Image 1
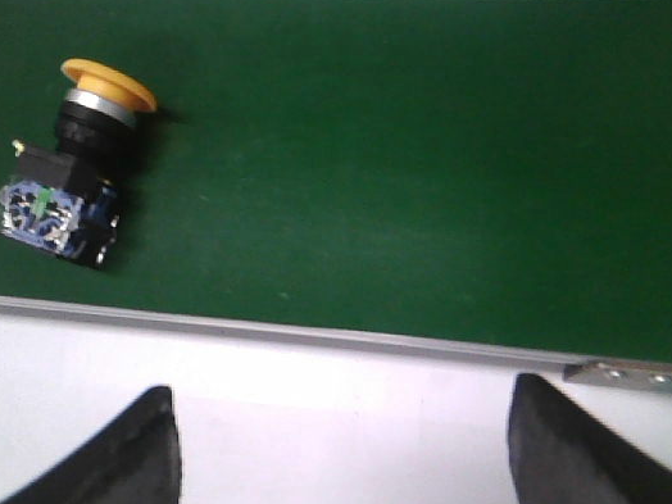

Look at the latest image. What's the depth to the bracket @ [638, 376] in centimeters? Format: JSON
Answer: {"result_cm": 24.0}
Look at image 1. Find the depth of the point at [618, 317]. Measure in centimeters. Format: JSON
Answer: {"result_cm": 23.5}
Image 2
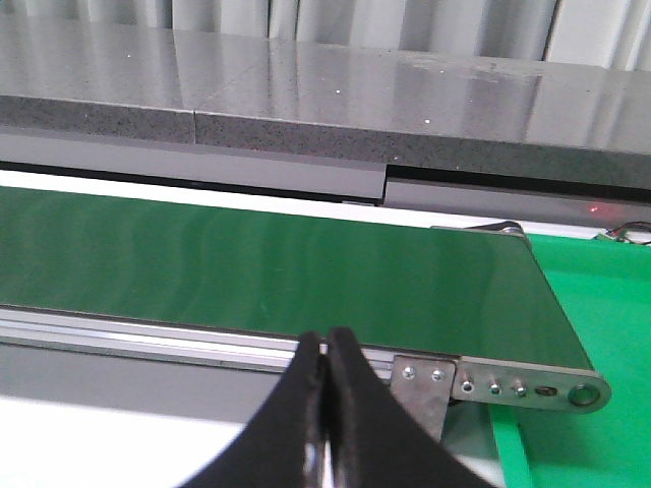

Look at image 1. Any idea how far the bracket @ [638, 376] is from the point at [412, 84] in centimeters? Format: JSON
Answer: {"result_cm": 14.7}
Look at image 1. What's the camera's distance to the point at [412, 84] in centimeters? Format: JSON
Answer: {"result_cm": 26.9}
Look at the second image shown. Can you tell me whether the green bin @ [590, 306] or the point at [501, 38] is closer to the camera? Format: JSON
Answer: {"result": "green bin @ [590, 306]"}
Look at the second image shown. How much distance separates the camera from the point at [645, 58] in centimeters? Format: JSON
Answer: {"result_cm": 106.9}
